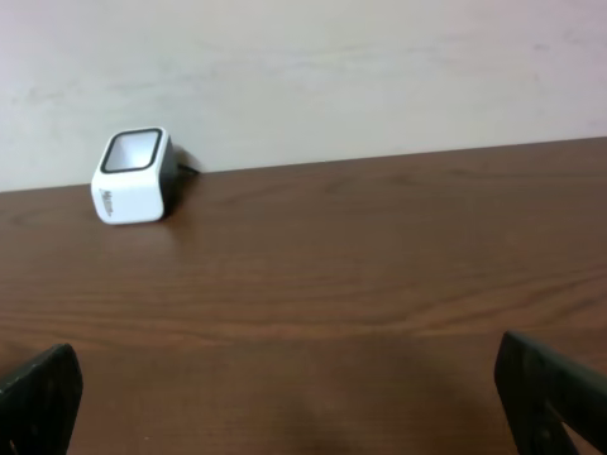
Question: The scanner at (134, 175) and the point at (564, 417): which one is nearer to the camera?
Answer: the point at (564, 417)

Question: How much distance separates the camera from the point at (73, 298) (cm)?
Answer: ~38.7 cm

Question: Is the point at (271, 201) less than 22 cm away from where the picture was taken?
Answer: no

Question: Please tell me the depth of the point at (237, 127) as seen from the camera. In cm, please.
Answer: ~56.5 cm

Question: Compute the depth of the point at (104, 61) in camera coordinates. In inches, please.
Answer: ~20.6 in

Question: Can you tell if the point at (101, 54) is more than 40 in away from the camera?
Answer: no

